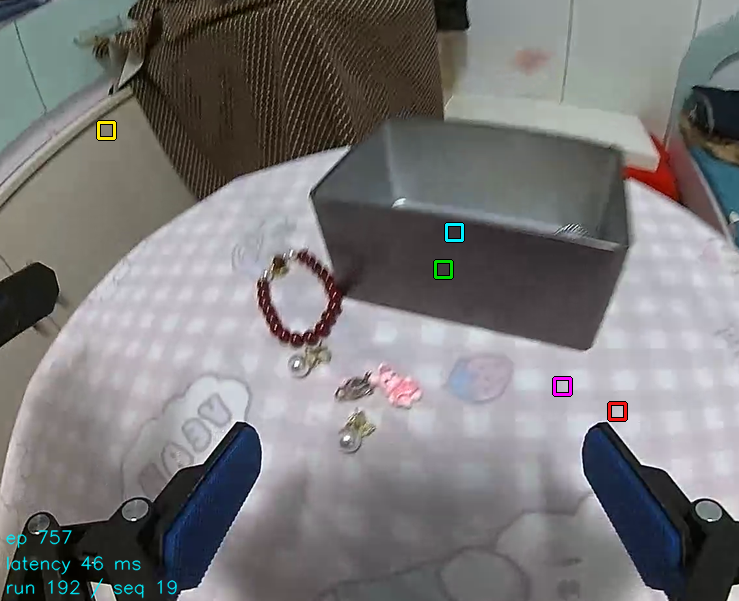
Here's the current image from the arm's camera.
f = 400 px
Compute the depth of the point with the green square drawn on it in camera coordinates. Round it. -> About 18 cm
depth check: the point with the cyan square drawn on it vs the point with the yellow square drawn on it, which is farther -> The point with the yellow square drawn on it
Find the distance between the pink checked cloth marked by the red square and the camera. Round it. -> About 15 cm
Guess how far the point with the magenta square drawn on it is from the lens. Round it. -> About 17 cm
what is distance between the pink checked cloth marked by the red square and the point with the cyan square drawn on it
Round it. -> About 11 cm
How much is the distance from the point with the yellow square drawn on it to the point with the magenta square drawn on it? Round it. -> About 88 cm
